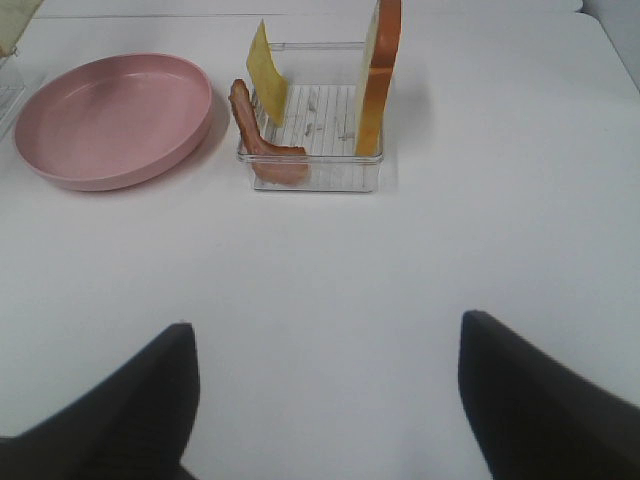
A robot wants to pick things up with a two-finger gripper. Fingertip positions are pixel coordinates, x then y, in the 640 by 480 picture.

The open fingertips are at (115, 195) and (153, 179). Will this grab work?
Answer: No

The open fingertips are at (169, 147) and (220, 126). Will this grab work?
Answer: No

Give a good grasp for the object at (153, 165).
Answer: [[163, 129], [219, 132]]

